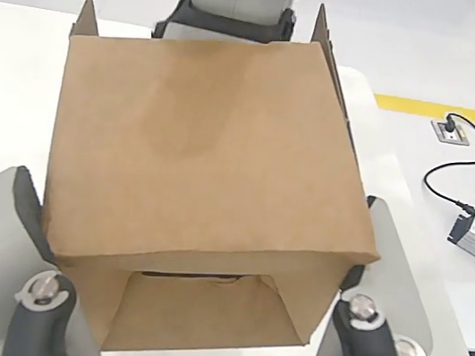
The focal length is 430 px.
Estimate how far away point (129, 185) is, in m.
0.105
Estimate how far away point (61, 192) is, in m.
0.101
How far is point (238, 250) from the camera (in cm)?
9.8
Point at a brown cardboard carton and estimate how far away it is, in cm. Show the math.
Pixel: (207, 212)
Opposite edges: (47, 173), (358, 173)
Size in the image = 358 - 47 = 311 px
Actual size ≈ 7.8 cm
Distance from the camera = focal length · actual size / size in the image = 430 · 7.8 / 311 = 10.8 cm
